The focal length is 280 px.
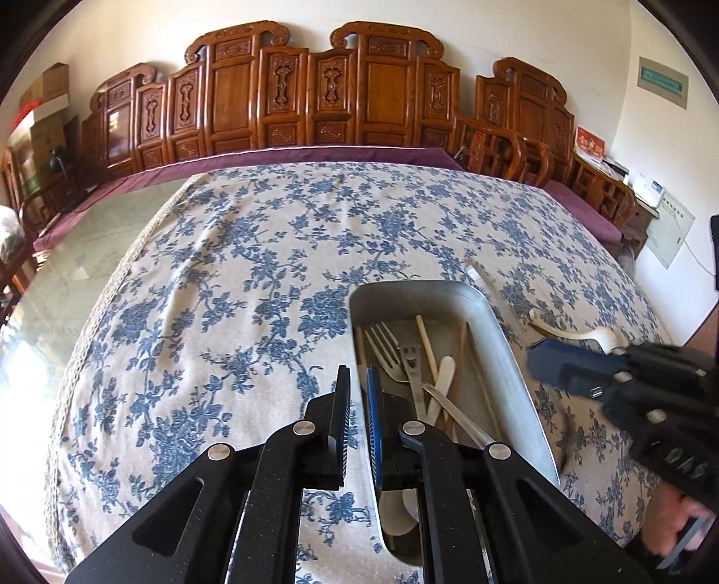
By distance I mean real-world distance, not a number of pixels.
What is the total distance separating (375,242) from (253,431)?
264 mm

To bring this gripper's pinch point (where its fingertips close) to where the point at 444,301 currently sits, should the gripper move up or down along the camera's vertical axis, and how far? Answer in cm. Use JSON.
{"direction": "up", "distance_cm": 3.9}

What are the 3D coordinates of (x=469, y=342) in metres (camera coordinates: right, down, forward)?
(0.107, 0.036, 0.250)

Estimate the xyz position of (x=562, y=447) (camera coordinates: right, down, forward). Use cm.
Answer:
(19.1, 13.3, 18.0)

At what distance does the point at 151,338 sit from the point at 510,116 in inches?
64.11

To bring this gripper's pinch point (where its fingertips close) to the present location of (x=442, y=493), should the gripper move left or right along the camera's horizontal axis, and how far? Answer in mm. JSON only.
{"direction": "right", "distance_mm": 20}

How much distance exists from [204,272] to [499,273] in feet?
1.270

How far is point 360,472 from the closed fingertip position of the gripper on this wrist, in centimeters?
9.5

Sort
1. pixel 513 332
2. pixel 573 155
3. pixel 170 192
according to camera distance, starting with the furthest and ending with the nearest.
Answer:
1. pixel 573 155
2. pixel 170 192
3. pixel 513 332

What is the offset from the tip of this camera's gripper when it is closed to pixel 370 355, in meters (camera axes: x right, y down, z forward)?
(0.011, 0.009, 0.110)

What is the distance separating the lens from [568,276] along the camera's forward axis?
360 millimetres

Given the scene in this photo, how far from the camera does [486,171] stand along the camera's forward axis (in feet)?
2.862

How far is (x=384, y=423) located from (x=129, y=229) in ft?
1.846

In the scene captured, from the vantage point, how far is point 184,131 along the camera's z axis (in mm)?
928

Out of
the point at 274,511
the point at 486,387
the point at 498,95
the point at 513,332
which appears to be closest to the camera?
the point at 274,511

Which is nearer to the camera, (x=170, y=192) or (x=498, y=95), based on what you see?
(x=170, y=192)

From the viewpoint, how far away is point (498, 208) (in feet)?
1.613

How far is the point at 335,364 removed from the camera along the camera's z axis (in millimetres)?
236

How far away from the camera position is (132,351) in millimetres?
217

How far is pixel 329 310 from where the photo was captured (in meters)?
0.276

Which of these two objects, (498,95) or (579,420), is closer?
(579,420)

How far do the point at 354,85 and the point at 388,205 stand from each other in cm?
94.5

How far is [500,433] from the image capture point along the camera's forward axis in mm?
193

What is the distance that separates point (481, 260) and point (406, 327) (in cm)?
17.7

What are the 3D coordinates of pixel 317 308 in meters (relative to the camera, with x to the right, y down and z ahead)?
(-0.042, 0.003, 0.278)

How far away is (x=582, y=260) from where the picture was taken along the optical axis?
1.320ft

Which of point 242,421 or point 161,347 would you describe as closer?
point 242,421
